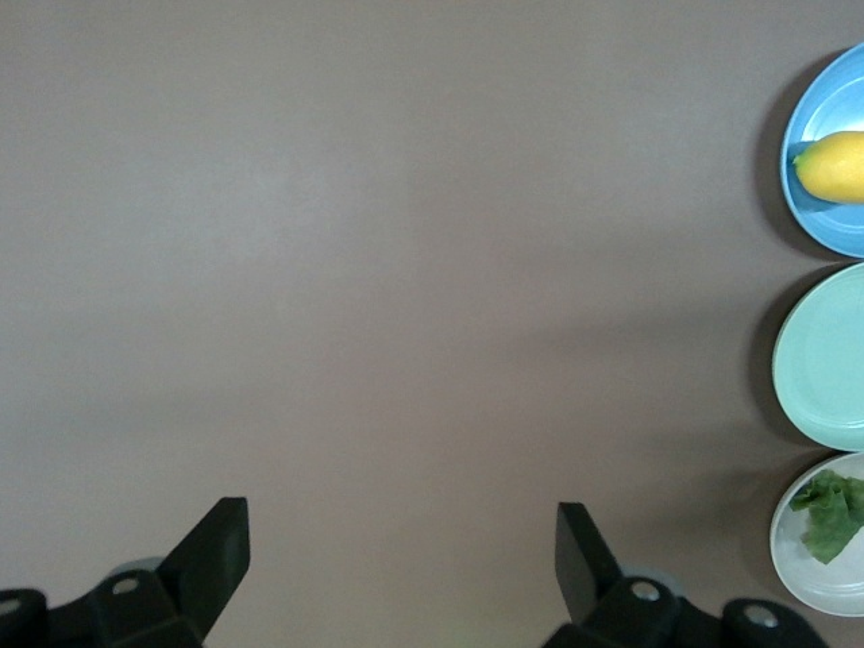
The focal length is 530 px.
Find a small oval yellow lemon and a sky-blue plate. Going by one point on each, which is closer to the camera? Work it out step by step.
Small oval yellow lemon: at (840, 169), depth ≈ 44.5 cm
Sky-blue plate: at (810, 209), depth ≈ 49.7 cm
Depths: 44.5 < 49.7
Closer to the camera: small oval yellow lemon
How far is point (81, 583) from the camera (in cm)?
61.1
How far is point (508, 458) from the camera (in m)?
0.566
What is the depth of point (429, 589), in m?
0.602
